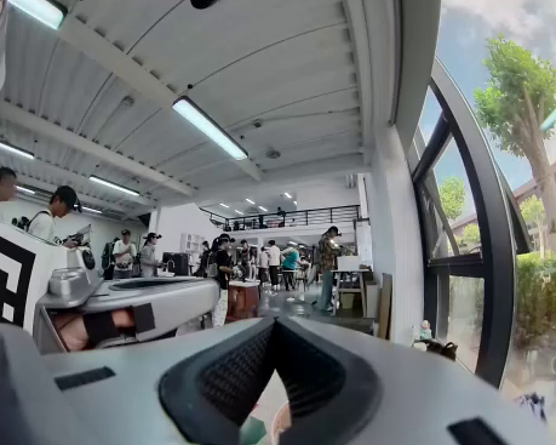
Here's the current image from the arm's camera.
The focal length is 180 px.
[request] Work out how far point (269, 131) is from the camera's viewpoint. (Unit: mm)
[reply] around 2407 mm
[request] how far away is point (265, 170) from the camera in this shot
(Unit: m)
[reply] around 3.508 m
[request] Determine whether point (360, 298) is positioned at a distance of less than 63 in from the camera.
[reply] no
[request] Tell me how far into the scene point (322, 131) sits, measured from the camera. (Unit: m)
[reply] around 2.382 m
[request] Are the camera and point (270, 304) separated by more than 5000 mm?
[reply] no
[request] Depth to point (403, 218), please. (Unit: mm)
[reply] around 1478 mm
